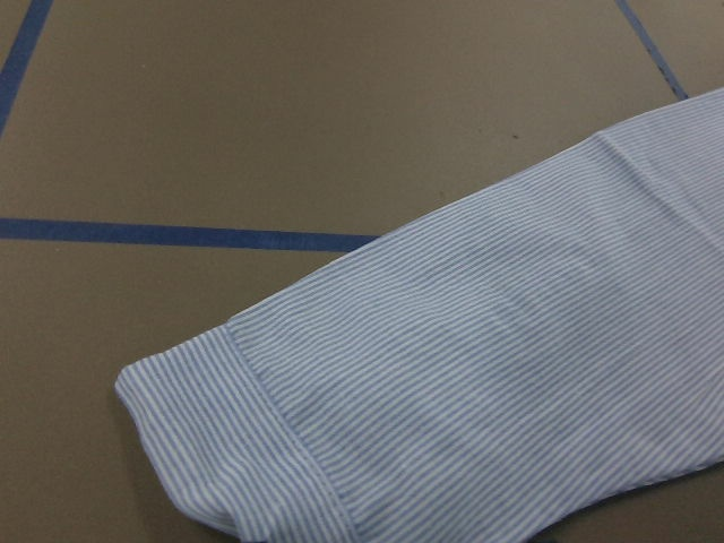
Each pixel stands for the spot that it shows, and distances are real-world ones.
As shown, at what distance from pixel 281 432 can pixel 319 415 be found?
0.015 m

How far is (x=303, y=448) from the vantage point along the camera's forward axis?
6.94 inches

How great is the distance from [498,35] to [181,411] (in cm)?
31.1

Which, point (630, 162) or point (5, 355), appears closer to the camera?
point (5, 355)

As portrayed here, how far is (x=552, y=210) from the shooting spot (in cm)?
26.8

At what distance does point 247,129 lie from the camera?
25.8cm

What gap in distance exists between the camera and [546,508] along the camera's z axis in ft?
0.606

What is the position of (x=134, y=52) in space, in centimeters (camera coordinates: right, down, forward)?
(-11.8, -11.5, 27.2)

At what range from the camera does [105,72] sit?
0.852 ft

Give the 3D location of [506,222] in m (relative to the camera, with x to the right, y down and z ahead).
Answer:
(0.070, -0.025, 0.256)

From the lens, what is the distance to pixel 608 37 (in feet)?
1.255

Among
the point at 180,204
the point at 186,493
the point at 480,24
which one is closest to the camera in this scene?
the point at 186,493

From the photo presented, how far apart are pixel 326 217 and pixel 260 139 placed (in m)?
0.055

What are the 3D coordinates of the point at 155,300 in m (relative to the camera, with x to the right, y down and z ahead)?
(-0.079, 0.010, 0.200)

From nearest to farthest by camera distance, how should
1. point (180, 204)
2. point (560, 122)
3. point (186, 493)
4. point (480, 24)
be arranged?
point (186, 493)
point (180, 204)
point (560, 122)
point (480, 24)

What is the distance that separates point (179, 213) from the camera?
0.733ft

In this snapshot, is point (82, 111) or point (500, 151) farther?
point (500, 151)

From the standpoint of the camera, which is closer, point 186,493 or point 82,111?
point 186,493

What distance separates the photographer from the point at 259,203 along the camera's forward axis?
235 millimetres

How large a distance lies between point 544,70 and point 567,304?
18.2 cm

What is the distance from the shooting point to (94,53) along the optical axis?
266mm

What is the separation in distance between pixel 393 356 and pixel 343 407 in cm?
2.8

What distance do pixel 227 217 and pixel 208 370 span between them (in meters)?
0.072
